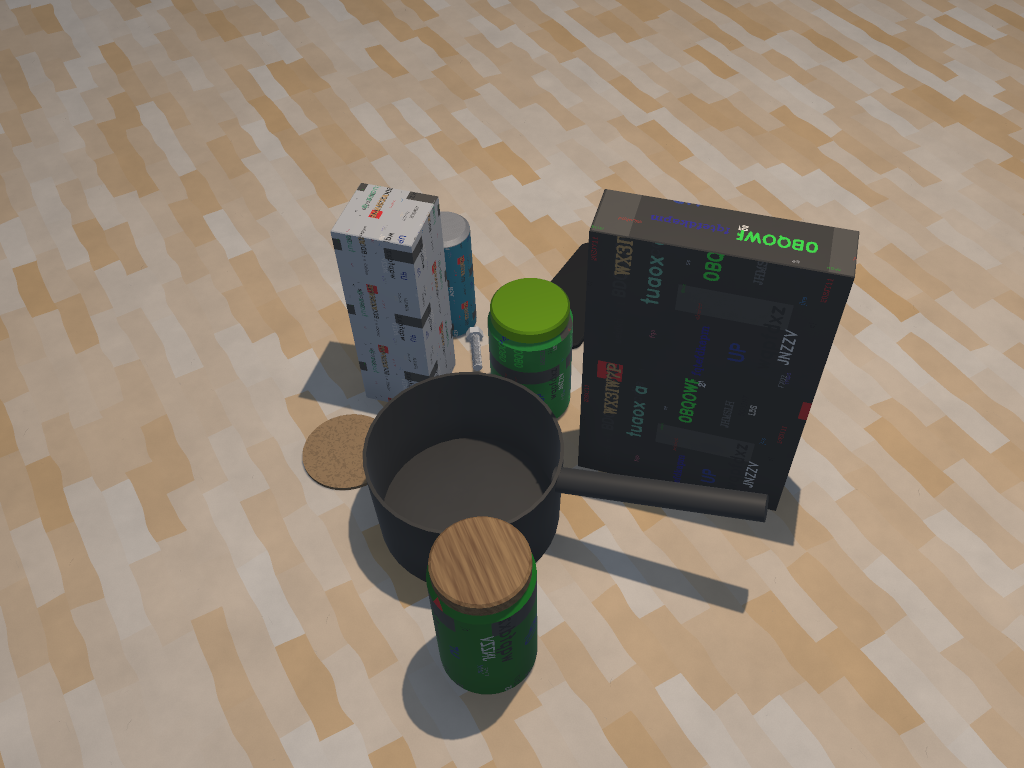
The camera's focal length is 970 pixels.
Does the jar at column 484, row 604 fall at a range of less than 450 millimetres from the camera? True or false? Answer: False
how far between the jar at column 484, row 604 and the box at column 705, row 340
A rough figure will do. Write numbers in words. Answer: Two hundred sixty-one millimetres
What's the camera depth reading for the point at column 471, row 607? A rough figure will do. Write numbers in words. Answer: Six hundred sixty-five millimetres
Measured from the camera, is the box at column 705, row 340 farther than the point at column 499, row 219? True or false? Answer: False
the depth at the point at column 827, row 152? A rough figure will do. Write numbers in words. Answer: One thousand two hundred nineteen millimetres
